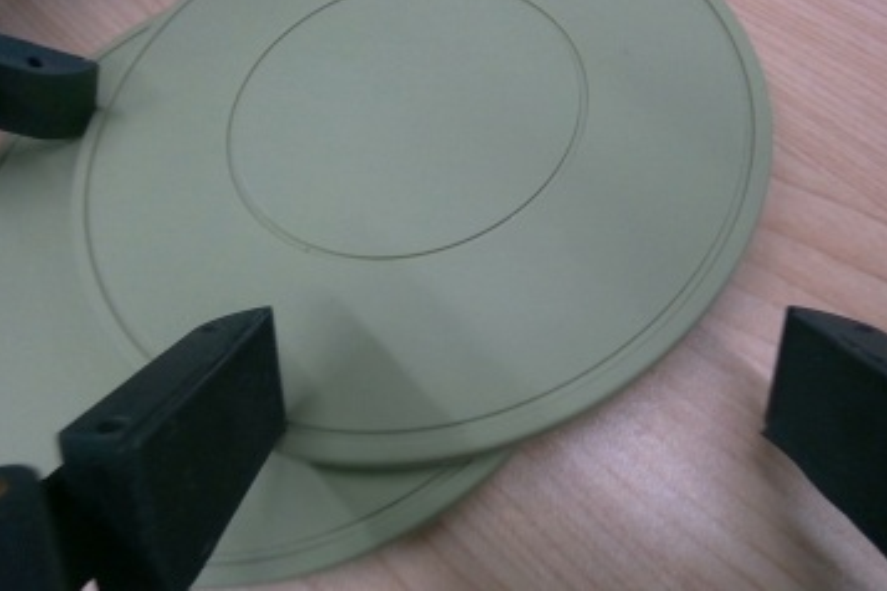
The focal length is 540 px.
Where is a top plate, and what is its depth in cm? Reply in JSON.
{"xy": [450, 172], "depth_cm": 11.8}
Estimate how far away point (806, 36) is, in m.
0.14
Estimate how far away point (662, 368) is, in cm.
11.0
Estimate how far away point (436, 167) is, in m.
0.12
